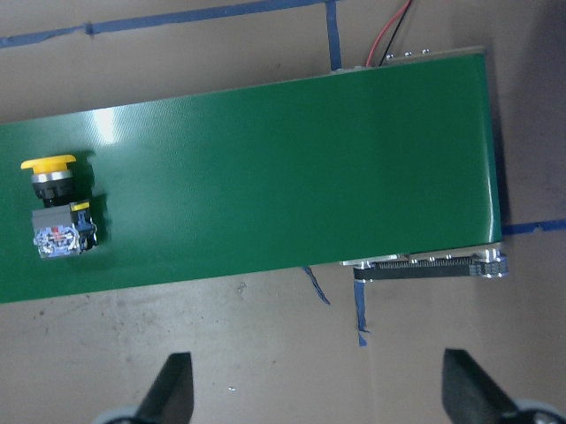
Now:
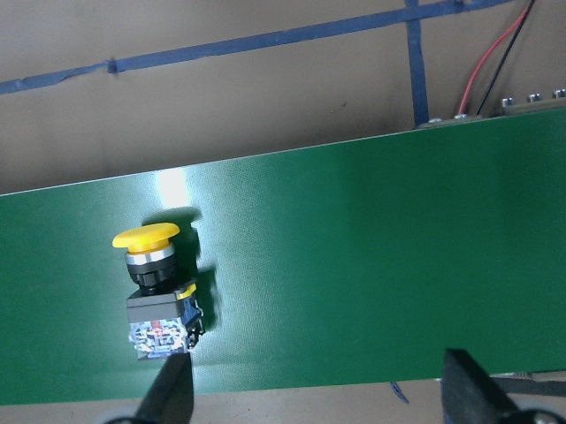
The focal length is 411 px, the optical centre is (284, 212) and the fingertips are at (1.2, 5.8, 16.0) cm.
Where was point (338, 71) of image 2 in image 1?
[273, 38]
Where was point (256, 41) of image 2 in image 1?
[210, 13]
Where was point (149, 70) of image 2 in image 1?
[121, 33]
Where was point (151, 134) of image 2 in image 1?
[121, 87]
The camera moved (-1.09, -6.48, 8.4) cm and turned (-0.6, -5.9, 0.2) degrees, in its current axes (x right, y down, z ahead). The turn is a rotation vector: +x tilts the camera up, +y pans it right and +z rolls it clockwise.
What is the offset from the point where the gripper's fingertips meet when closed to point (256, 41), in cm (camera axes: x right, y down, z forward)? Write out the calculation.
Match in image 1: (210, 13)
Lens distortion: small
With the camera's turn undone = (210, 13) rotated by (0.6, 5.9, -0.2) degrees = (252, 11)
Parallax in y = 11 - 41 = -30 px
Pixels from centre = 11 - 212 = -201 px
Depth = (focal length × move down - pixels from centre × move ahead) / parallax = (411 × (-6.48) - (-201) × 8.4) / (-30) = (-2663.28 - (-1688.4)) / (-30) = -974.88 / (-30) = 32.5 cm
Right of the camera = (x - centre x) × depth / focal length = (256 - 284) × 32.5 / 411 = -2.2 cm
Down from the camera = (y - centre y) × depth / focal length = (41 - 212) × 32.5 / 411 = -13.5 cm
From the fingertips = (right, down, depth) - fingertips = (-2.2, -13.5, 32.5) - (1.2, 5.8, 16.0) = (-3.4, -19.3, 16.5) cm
Between the fingers? no
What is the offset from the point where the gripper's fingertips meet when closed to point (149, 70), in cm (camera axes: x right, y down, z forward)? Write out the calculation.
Match in image 1: (121, 33)
Lens distortion: small
With the camera's turn undone = (121, 33) rotated by (0.6, 5.9, -0.2) degrees = (167, 35)
Parallax in y = 35 - 70 = -35 px
Pixels from centre = 35 - 212 = -177 px
Depth = (focal length × move down - pixels from centre × move ahead) / parallax = (411 × (-6.48) - (-177) × 8.4) / (-35) = (-2663.28 - (-1486.8)) / (-35) = -1176.48 / (-35) = 33.6 cm
Right of the camera = (x - centre x) × depth / focal length = (149 - 284) × 33.6 / 411 = -11.0 cm
Down from the camera = (y - centre y) × depth / focal length = (70 - 212) × 33.6 / 411 = -11.6 cm
From the fingertips = (right, down, depth) - fingertips = (-11.0, -11.6, 33.6) - (1.2, 5.8, 16.0) = (-12.2, -17.4, 17.6) cm
Between the fingers? no
